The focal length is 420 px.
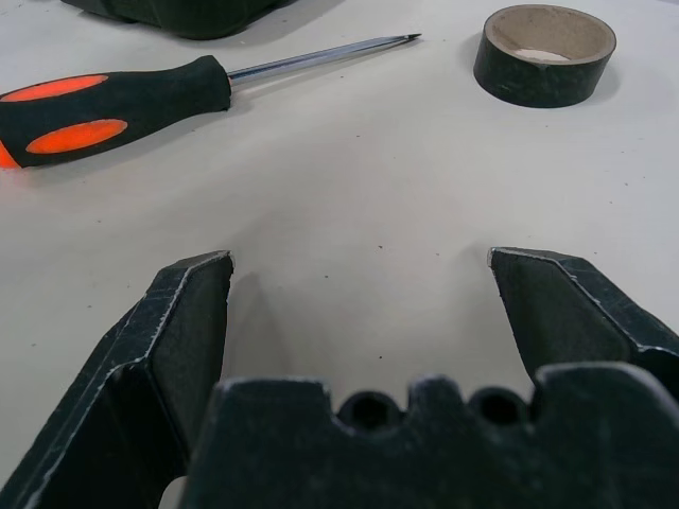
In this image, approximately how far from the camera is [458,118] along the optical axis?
16.0 cm

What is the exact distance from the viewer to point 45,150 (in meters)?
0.131

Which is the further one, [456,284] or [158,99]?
[158,99]

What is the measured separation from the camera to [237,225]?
4.96 inches

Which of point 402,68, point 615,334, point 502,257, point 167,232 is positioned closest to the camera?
point 615,334

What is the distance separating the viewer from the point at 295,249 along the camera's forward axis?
12.1 cm

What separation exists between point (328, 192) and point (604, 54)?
4.35 inches

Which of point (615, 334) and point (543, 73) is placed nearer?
point (615, 334)

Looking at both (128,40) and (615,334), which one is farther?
(128,40)

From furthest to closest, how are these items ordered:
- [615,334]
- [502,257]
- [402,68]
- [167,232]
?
[402,68] → [167,232] → [502,257] → [615,334]

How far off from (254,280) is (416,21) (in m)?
0.164

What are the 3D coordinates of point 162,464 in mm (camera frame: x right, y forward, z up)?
(-26, 63, -33)

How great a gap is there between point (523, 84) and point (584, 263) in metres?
0.105

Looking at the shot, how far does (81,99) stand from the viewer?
130 millimetres

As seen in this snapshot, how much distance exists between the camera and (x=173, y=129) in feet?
0.509

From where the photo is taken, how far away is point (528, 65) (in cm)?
14.7

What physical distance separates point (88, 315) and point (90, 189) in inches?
1.99

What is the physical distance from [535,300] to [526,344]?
0.012 metres

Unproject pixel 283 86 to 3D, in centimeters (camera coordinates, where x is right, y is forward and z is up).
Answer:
(-2.1, 17.0, 6.7)

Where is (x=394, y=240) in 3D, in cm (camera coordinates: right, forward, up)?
(1.8, 12.3, 0.4)

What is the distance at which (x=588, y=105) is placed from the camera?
0.535ft

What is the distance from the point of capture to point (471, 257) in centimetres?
11.9

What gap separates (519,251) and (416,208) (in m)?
0.045
